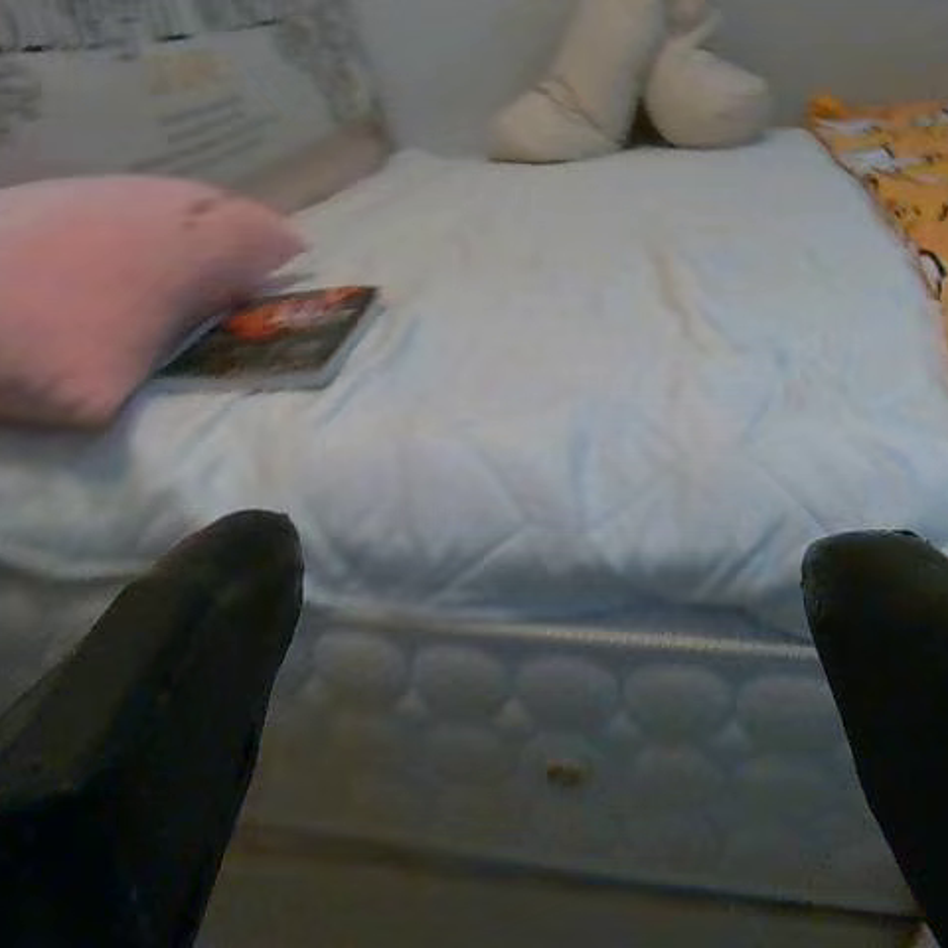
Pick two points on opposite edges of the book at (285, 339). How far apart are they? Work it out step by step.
Actual size ~ 14.9 cm
Opposite edges: (185, 345), (362, 335)
Size in pixels = sqrt((362 - 185)**2 + (345 - 335)**2) = 177 px
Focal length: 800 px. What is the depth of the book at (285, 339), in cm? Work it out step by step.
Distance = focal length * actual size / size in pixels = 800 * 14.9 / 177 = 67.3 cm
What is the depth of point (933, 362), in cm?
55.1
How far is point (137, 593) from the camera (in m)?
0.076
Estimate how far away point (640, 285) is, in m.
0.745
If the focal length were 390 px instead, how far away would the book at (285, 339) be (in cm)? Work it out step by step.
Distance = focal length * actual size / size in pixels = 390 * 14.9 / 177 = 32.8 cm
